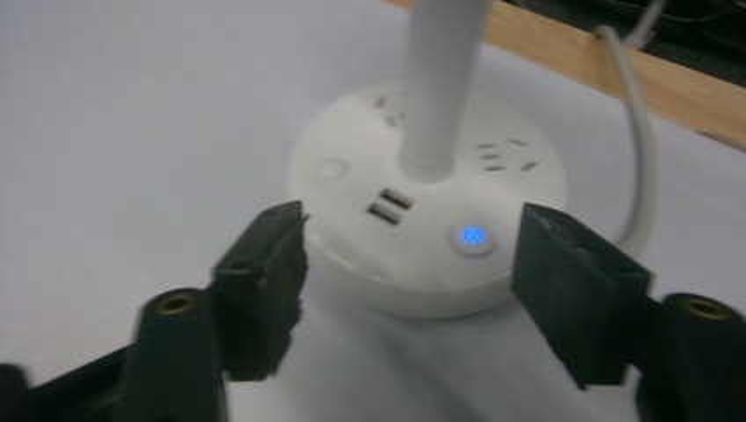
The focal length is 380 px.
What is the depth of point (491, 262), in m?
0.134
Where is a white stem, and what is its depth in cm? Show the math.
Location: (440, 80)
Edge pixels: (406, 78), (467, 93)
Size in the image = √((467 - 406)² + (93 - 78)²) = 63 px
True size ≈ 2.1 cm
Distance = focal length × true size / size in the image = 380 × 2.1 / 63 = 12.7 cm
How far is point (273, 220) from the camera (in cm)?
8.8
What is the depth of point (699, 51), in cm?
147.6
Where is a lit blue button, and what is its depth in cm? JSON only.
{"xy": [472, 236], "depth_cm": 13.9}
